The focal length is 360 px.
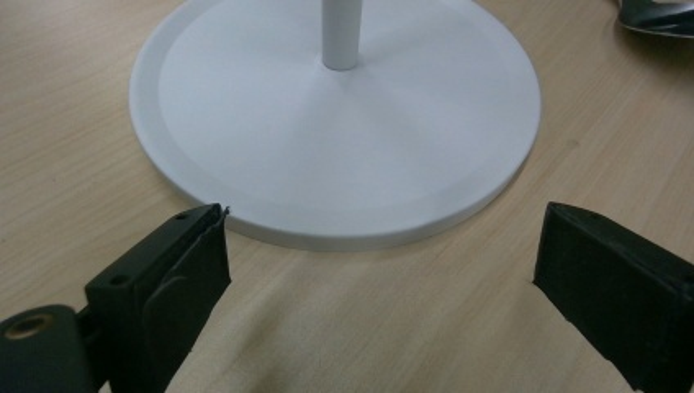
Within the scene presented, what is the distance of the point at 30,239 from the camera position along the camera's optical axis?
14.1 cm

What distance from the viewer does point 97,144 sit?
6.62 inches

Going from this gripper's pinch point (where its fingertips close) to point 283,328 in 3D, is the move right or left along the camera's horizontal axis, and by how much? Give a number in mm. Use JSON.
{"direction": "left", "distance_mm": 32}

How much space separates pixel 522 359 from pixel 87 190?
187mm

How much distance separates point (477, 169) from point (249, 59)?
12.8cm

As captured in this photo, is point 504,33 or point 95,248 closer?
point 95,248

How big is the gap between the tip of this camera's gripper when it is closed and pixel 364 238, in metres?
0.02

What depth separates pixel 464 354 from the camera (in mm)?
123

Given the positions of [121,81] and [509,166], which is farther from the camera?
[121,81]

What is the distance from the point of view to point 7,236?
5.58 inches

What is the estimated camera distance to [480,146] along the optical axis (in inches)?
6.33

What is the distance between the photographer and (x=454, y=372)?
120mm

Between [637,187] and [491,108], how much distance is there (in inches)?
2.99

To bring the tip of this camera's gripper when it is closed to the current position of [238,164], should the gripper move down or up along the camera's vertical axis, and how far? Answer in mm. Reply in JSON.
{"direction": "up", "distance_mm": 21}

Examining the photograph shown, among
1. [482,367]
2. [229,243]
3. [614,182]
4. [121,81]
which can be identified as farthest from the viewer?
[121,81]

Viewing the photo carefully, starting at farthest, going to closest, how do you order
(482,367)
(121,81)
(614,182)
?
(121,81) → (614,182) → (482,367)

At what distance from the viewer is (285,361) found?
0.395 feet

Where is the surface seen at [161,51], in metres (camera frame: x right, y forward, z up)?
(-0.099, 0.187, 0.077)

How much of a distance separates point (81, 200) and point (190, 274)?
114 mm

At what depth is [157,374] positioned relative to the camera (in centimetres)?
6.2

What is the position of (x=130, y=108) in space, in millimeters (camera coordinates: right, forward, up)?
(-101, 164, 41)

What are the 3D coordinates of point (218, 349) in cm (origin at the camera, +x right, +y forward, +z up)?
(-4.4, 12.2, -5.3)

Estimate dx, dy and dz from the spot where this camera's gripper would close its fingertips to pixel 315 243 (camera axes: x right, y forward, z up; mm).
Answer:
(-22, 24, -10)

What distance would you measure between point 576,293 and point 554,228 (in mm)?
17

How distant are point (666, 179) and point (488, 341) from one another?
0.412 ft

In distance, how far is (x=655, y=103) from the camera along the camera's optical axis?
197 millimetres

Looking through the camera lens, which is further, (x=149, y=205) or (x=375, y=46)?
(x=375, y=46)
